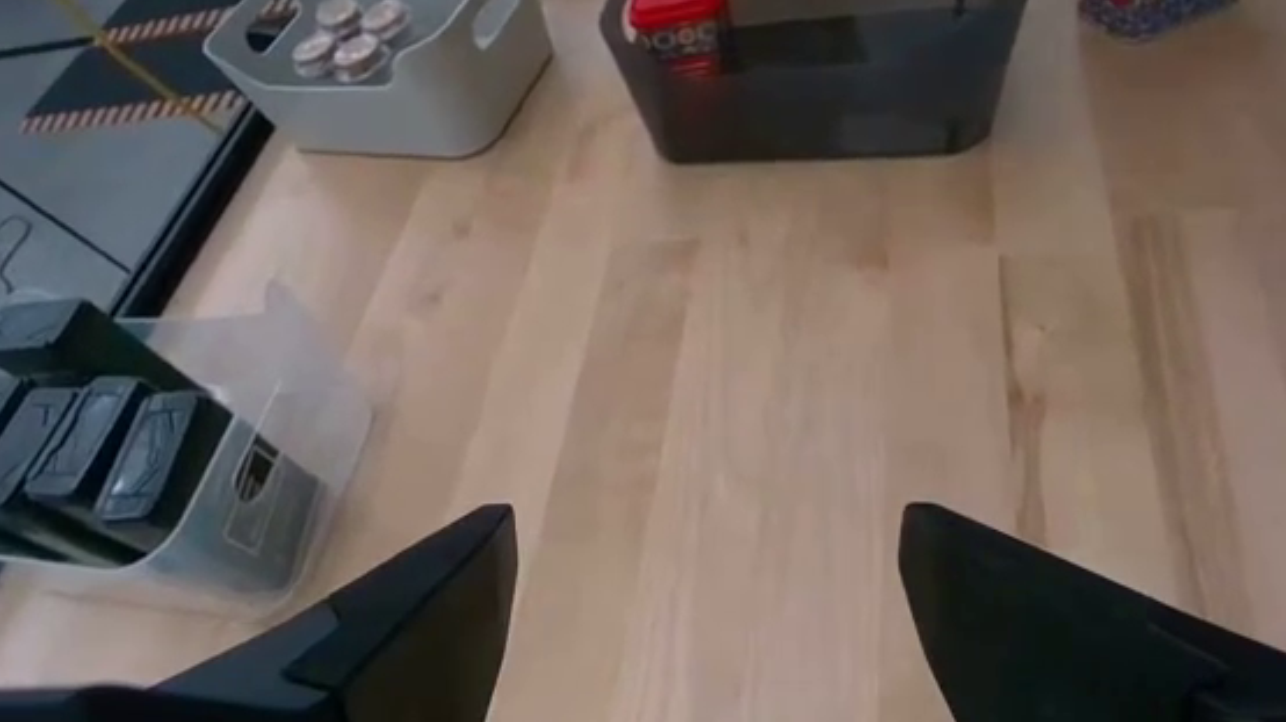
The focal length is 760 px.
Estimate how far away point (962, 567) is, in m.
0.09
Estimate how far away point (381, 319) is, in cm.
42.1
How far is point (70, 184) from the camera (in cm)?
241.9
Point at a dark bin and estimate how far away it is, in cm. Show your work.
Location: (862, 70)
Endpoints: (623, 76), (1003, 76)
Apparent span = 1003 - 623 = 380 px
Real span ~ 18.0 cm
Distance = focal length * real span / apparent span = 760 * 18.0 / 380 = 36.0 cm
